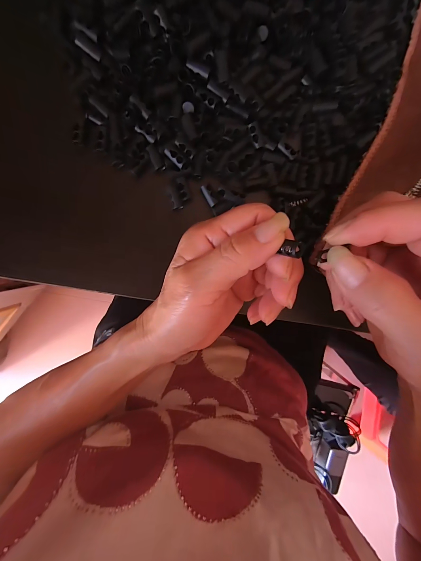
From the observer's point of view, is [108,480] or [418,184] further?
[418,184]

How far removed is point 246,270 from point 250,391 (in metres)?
0.22

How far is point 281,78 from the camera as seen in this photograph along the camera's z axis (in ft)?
0.64

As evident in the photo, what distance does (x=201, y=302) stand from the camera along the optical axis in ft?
0.46

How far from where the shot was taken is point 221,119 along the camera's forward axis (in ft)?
0.62

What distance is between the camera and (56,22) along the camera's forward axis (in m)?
0.19

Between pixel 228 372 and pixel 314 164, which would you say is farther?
pixel 228 372

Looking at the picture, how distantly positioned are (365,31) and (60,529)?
403 mm

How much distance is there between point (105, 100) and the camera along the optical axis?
189 millimetres

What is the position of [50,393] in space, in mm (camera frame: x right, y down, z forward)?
(-128, 91, 203)

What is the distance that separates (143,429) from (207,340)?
0.373 ft

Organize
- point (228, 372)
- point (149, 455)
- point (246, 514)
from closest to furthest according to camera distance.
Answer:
point (246, 514) → point (149, 455) → point (228, 372)

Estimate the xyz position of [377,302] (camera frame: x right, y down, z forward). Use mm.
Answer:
(77, 10, 117)

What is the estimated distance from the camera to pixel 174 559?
162 millimetres

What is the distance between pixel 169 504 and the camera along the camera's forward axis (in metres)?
0.18

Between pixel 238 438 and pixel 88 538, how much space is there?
0.431 ft

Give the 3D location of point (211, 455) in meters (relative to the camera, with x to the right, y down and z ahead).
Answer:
(0.000, 0.140, 0.201)

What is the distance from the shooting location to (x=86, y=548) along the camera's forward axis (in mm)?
149

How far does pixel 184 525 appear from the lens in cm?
17.5

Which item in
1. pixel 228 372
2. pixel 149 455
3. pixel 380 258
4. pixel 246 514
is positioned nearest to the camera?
pixel 380 258

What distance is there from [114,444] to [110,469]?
2.1cm

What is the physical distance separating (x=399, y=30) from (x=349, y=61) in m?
0.04

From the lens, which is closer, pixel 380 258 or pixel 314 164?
pixel 380 258
